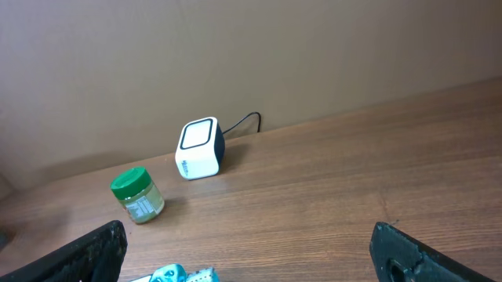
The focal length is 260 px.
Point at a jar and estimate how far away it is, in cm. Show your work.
Location: (133, 187)
Opposite edges: (124, 172), (152, 218)
Size in the image = √((152 − 124)² + (218 − 172)²) = 54 px
Actual size ≈ 9.7 cm
Depth = focal length × actual size ÷ size in the image = 260 × 9.7 ÷ 54 = 46.7 cm
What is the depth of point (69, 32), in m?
0.60
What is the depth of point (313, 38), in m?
0.53
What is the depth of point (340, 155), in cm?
44.9
